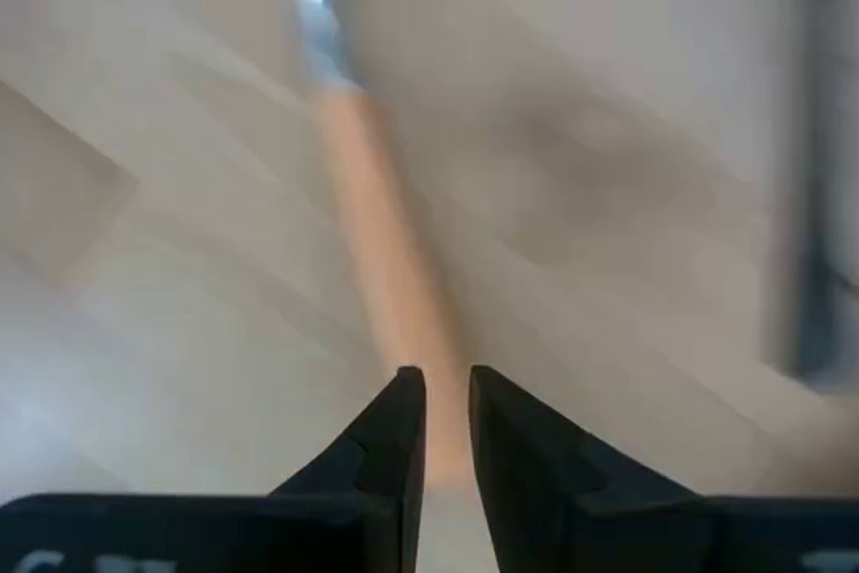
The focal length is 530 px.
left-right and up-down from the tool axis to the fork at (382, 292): Left by 1.2 centimeters, then up by 0.5 centimeters
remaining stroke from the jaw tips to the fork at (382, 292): 4.7 centimeters
